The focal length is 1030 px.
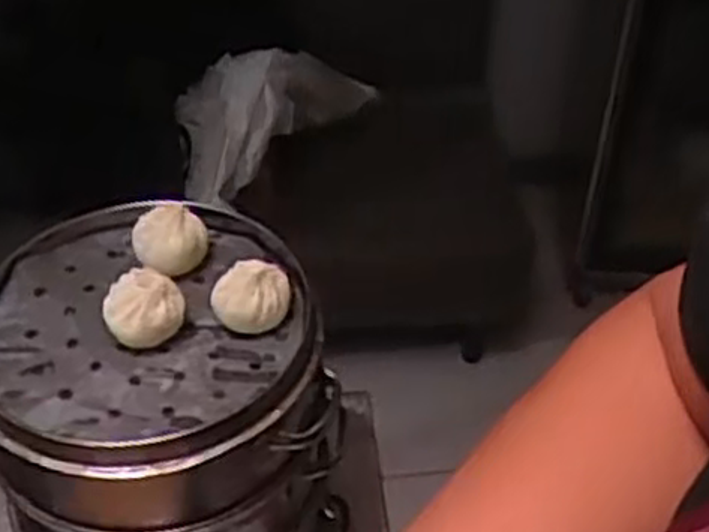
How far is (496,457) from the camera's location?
414 millimetres

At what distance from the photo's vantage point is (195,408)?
0.544 meters

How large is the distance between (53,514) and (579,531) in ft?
1.000

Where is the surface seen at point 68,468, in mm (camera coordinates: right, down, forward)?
(-142, 101, 517)

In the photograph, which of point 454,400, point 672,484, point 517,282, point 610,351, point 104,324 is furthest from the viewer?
point 454,400

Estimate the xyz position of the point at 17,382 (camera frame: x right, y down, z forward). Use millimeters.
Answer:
(-181, 63, 559)

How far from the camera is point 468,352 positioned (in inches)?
77.30

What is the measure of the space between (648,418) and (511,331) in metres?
1.556

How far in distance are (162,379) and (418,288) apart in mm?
1336

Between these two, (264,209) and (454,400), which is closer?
(264,209)

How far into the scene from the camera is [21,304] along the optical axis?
1.961 ft

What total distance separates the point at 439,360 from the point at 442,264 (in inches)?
13.14

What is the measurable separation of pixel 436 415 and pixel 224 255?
1591 millimetres

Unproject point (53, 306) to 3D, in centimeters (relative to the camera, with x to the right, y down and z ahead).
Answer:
(-17.0, 2.3, 59.0)

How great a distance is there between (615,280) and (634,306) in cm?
166.4

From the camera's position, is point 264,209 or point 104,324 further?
point 264,209

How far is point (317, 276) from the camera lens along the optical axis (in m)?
1.786

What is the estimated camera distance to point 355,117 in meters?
2.024

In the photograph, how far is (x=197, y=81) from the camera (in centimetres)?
179.3

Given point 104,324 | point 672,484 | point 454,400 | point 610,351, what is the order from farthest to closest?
point 454,400, point 104,324, point 610,351, point 672,484

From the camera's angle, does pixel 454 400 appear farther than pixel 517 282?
Yes

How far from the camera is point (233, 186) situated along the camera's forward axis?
1711 millimetres

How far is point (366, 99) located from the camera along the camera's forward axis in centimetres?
202.5
